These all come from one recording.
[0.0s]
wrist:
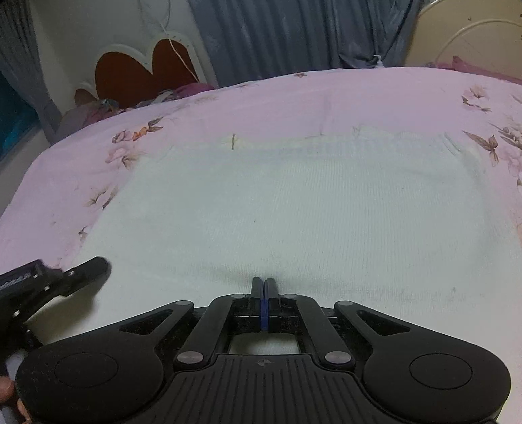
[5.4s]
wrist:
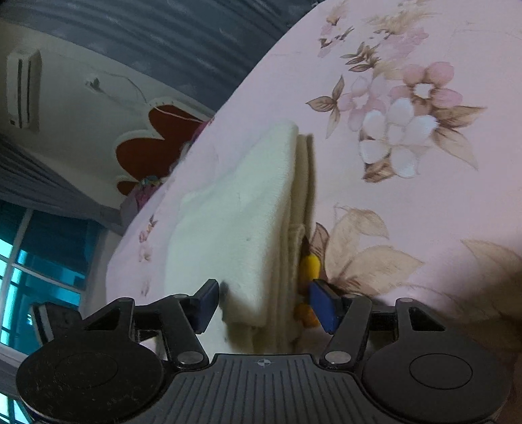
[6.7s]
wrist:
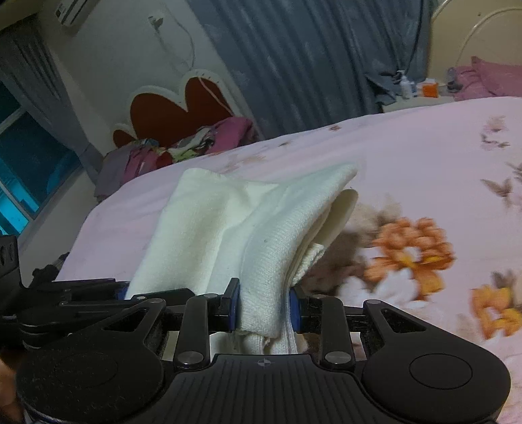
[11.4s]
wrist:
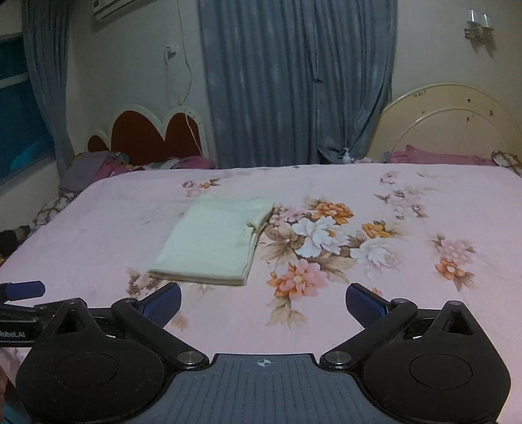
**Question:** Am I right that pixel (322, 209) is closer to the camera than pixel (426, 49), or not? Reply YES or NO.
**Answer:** YES.

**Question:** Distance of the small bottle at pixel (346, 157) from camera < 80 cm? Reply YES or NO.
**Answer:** NO.

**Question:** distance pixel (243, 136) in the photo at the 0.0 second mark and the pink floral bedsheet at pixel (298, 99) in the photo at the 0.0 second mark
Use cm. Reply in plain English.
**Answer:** The vector from pixel (243, 136) in the photo at the 0.0 second mark to the pink floral bedsheet at pixel (298, 99) in the photo at the 0.0 second mark has a length of 10.4 cm.

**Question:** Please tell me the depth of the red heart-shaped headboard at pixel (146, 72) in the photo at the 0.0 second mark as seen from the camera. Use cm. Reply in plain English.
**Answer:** As far as I can tell, the red heart-shaped headboard at pixel (146, 72) in the photo at the 0.0 second mark is 143.8 cm from the camera.

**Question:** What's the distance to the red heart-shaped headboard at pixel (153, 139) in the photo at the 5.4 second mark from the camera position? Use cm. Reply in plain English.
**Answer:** The red heart-shaped headboard at pixel (153, 139) in the photo at the 5.4 second mark has a depth from the camera of 179.8 cm.

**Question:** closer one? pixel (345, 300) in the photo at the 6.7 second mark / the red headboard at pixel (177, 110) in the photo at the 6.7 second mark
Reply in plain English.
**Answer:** Checking pixel (345, 300) in the photo at the 6.7 second mark against the red headboard at pixel (177, 110) in the photo at the 6.7 second mark, the one with less depth is pixel (345, 300) in the photo at the 6.7 second mark.

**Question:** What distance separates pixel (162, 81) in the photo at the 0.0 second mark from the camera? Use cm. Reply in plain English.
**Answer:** The distance between the lens and pixel (162, 81) in the photo at the 0.0 second mark is 146.7 cm.

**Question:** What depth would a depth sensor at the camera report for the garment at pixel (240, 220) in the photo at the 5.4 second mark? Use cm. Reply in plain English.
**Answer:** The garment at pixel (240, 220) in the photo at the 5.4 second mark is at a depth of 15.1 cm.

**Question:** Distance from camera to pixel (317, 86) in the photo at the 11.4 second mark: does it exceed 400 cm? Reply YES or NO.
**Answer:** NO.

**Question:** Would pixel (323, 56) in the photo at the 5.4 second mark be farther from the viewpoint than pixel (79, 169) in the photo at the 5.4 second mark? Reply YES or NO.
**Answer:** NO.

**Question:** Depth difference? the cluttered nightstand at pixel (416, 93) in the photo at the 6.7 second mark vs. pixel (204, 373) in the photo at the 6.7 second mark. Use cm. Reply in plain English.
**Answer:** Taking pixel (204, 373) in the photo at the 6.7 second mark as the reference, the cluttered nightstand at pixel (416, 93) in the photo at the 6.7 second mark is farther away by 97.3 cm.

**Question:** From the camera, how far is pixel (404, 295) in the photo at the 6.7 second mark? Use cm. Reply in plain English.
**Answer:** The camera sees pixel (404, 295) in the photo at the 6.7 second mark at a depth of 20.1 cm.

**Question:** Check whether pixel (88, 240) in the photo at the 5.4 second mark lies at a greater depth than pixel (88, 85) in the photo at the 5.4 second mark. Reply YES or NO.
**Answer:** YES.

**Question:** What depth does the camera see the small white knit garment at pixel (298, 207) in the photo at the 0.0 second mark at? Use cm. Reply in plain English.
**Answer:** The small white knit garment at pixel (298, 207) in the photo at the 0.0 second mark sits 19.8 cm from the camera.

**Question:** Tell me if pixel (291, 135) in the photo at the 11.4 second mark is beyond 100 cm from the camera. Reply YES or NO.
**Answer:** YES.

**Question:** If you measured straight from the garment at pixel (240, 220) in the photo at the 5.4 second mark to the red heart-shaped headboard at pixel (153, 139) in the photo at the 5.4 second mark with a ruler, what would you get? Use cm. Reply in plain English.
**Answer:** The distance from the garment at pixel (240, 220) in the photo at the 5.4 second mark to the red heart-shaped headboard at pixel (153, 139) in the photo at the 5.4 second mark is 193.6 cm.

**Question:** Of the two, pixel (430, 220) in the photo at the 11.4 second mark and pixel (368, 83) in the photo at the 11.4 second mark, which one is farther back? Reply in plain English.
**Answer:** Given pixel (430, 220) in the photo at the 11.4 second mark and pixel (368, 83) in the photo at the 11.4 second mark, the farther one from the lens is pixel (368, 83) in the photo at the 11.4 second mark.

